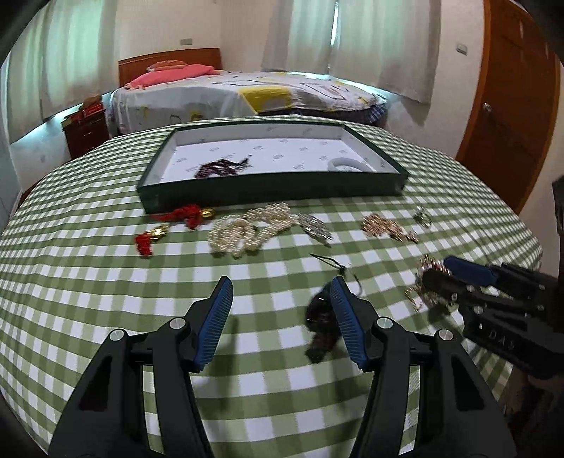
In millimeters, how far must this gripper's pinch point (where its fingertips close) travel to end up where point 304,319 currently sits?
33

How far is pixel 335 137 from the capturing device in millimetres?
413

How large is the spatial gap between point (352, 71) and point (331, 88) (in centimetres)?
59.0

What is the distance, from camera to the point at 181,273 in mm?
158

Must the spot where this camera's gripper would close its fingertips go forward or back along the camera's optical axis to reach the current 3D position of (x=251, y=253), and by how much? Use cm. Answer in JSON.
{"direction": "forward", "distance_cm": 5.0}

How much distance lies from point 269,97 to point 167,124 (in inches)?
21.63

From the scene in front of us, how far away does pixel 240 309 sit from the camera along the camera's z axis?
0.141m

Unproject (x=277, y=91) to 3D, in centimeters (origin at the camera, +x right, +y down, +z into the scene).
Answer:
(-1.6, -45.6, 62.8)

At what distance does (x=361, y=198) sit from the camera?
257 millimetres

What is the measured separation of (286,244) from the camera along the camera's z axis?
191 millimetres

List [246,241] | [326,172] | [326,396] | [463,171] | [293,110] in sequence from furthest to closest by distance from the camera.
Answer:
[293,110]
[463,171]
[326,172]
[246,241]
[326,396]

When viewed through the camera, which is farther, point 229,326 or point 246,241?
point 246,241

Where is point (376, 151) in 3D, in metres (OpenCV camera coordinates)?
(0.154, -0.124, 0.317)

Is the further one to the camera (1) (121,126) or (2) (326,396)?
(1) (121,126)

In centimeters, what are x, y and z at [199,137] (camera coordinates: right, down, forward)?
(-15.1, -16.3, 35.3)

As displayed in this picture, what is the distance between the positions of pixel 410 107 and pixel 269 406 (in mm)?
1929

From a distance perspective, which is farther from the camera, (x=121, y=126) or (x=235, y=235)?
(x=121, y=126)

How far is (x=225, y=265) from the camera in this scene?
169 mm

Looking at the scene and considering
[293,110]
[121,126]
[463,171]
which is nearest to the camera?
[463,171]

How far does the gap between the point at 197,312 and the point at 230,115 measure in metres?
0.636

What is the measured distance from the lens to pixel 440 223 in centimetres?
23.5

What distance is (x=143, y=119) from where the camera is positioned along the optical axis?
993mm

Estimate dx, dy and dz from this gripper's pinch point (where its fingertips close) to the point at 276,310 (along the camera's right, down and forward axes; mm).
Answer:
(-4, 23, 13)

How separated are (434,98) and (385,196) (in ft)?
5.440

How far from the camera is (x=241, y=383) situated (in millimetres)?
101

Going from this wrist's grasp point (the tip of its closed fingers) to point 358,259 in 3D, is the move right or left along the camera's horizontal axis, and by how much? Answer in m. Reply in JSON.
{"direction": "right", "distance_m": 0.067}

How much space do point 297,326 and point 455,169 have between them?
0.599 m
